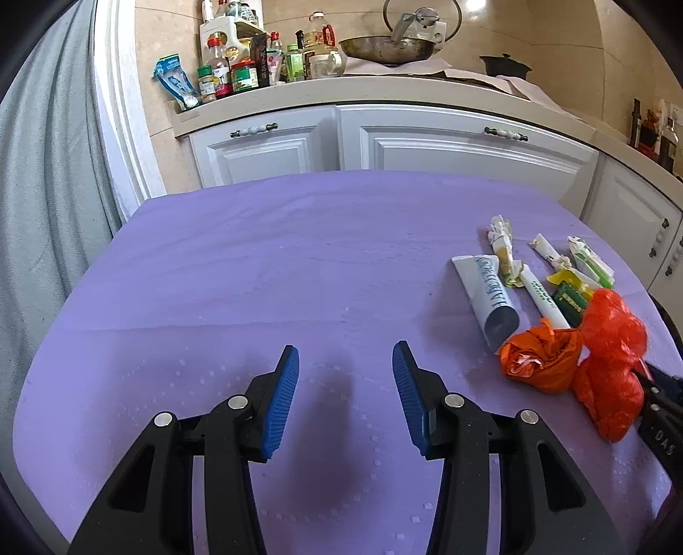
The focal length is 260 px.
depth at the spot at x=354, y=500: 9 centimetres
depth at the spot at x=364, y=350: 16 centimetres
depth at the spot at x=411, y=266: 22 centimetres
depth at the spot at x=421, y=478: 10 centimetres
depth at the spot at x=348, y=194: 32 centimetres
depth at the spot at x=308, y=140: 54 centimetres
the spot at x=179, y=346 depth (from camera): 16 centimetres
